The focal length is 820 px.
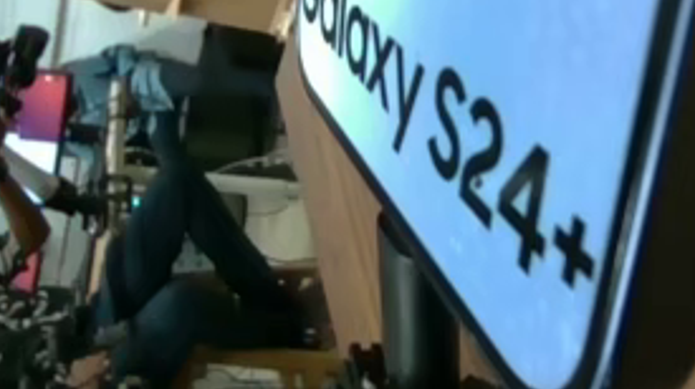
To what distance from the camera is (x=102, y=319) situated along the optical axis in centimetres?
219.5

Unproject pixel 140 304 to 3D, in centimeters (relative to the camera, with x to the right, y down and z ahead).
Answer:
(-51.4, 27.3, 218.1)

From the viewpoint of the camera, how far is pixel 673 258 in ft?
0.141

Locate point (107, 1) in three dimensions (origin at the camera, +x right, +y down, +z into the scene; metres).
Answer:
(-0.225, -0.185, 0.796)

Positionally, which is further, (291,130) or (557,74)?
(291,130)

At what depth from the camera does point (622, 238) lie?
43 mm

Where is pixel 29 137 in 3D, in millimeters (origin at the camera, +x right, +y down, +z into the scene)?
(-1053, -198, 2875)

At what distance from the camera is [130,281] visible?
2195 millimetres

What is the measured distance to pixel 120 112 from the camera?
3.517 metres

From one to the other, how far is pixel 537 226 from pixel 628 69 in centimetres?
1.3

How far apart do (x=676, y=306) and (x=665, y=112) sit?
12mm

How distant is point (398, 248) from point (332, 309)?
537 millimetres

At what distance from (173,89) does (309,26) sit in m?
3.928

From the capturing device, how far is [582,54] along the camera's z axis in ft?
0.146

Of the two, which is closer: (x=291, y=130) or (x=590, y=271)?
(x=590, y=271)

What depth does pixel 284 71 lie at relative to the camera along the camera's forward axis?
2.749 ft

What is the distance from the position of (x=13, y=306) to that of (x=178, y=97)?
6.338ft

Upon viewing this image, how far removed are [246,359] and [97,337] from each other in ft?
1.169

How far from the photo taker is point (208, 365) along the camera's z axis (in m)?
2.079

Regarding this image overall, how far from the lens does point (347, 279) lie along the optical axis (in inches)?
23.25
